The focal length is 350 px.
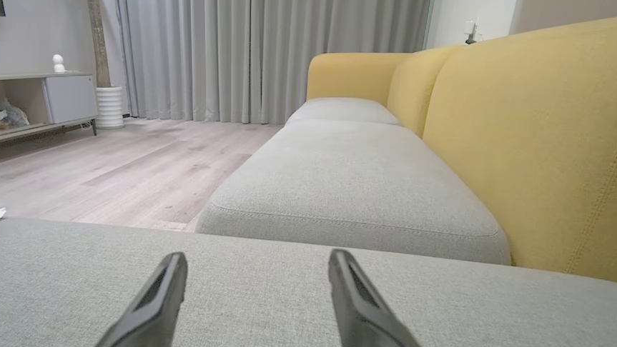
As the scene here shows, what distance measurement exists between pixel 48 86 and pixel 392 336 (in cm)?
294.9

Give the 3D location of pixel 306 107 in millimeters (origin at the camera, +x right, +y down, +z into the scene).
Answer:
(-22, -393, 2264)

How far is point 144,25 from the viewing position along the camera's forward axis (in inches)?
143.50

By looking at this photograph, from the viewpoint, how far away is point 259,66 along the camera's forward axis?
3.678 m

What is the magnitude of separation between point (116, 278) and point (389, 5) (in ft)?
11.966

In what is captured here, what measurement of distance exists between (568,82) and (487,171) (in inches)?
9.90

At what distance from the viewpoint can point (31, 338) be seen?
0.719 feet

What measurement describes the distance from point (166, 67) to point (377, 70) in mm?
2213

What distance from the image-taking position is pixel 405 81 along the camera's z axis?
7.006ft

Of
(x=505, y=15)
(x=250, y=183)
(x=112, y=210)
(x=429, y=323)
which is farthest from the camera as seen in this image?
(x=505, y=15)

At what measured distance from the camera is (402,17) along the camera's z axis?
11.521ft

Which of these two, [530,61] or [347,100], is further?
[347,100]

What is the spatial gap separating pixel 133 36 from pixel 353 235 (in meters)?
3.905

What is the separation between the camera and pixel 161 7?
141.79 inches

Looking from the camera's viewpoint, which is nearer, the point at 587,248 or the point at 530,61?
the point at 587,248

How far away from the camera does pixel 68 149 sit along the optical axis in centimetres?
236.3

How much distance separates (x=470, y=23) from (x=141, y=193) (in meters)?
1.953

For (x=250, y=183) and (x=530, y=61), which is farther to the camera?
(x=530, y=61)

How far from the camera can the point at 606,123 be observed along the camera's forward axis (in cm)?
53.4

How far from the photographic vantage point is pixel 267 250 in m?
0.409

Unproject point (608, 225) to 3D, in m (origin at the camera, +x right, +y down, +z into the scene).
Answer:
(0.407, 0.074, 0.528)

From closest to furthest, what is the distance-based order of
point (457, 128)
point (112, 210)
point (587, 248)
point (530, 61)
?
point (587, 248), point (530, 61), point (457, 128), point (112, 210)

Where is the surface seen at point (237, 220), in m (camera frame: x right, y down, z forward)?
(-0.130, 0.085, 0.634)
